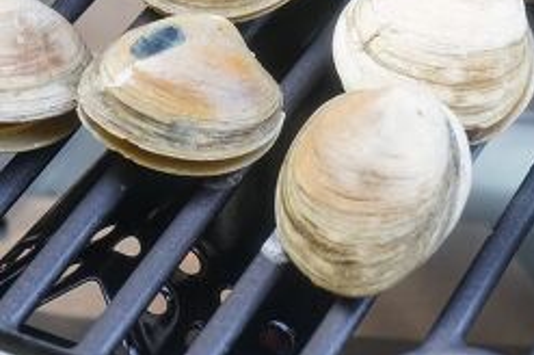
grip width for the clam seen at x=372, y=189 = 2.7 inches
